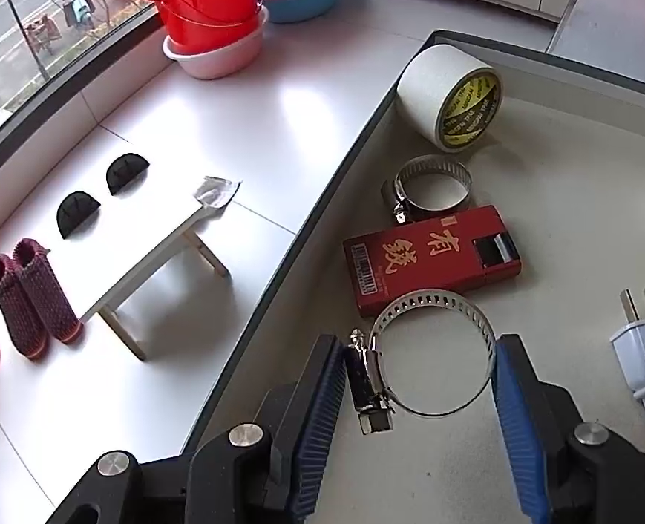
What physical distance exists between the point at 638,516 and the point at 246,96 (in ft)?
4.072

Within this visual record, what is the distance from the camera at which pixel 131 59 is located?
4.020 feet

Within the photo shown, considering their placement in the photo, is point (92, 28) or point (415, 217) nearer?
point (415, 217)

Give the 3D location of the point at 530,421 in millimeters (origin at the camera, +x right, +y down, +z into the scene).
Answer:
(39, 32, 79)

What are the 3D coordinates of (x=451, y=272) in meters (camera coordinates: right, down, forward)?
(0.050, 0.004, 0.173)

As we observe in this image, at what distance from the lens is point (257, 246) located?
89.4cm

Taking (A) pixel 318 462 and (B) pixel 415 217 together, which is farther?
(B) pixel 415 217

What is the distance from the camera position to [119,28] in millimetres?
1198

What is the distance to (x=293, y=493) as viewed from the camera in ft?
0.243

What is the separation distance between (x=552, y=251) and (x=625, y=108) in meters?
0.109

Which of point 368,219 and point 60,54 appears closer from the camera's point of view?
point 368,219

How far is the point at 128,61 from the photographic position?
48.08 inches

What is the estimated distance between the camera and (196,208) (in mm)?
718

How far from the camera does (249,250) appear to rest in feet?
2.929

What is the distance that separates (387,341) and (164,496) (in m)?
0.077

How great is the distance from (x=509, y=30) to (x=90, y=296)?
1293 millimetres

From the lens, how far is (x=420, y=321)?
133 mm
